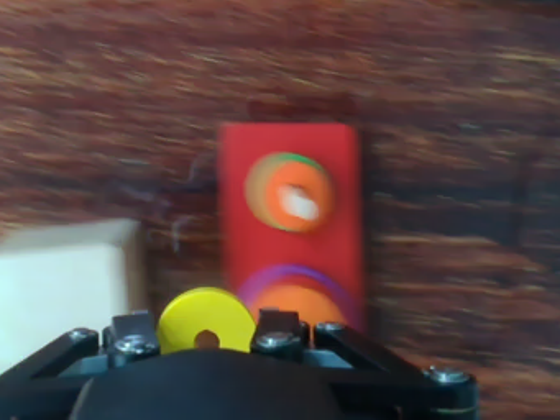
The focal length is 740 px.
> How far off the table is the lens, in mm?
350 mm
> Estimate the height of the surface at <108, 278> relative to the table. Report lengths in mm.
60 mm
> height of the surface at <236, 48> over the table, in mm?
0 mm
